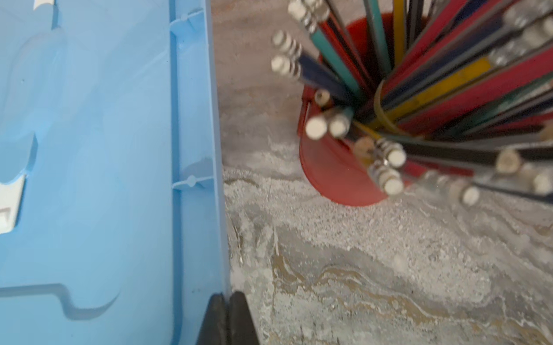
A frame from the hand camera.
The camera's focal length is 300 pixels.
Q: If you stretched a string from the blue lid at <52, 155> straight to pixel <435, 39>, how long would it be? In meters, please. Format: JSON
A: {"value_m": 0.195}
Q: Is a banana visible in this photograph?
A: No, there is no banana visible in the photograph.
Q: Need to know the nearer one: the blue lid at <52, 155> or pixel <1, 62>. Format: JSON
A: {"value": "blue lid at <52, 155>"}
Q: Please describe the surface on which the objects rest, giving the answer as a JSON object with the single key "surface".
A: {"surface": "a grey and beige surface with a marbled, stone-like pattern"}
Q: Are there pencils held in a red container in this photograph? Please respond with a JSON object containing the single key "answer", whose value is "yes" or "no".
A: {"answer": "yes"}
Q: What depth would a depth sensor at the camera report for pixel <113, 45>? In meters, please. Format: JSON
A: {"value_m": 0.144}
